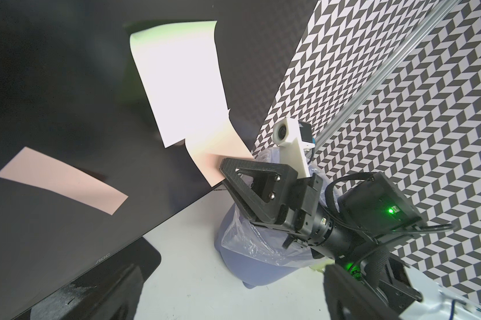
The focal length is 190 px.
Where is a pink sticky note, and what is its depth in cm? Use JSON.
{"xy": [32, 168], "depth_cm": 11.1}
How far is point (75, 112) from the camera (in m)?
0.11
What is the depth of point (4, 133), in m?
0.09
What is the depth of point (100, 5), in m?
0.09
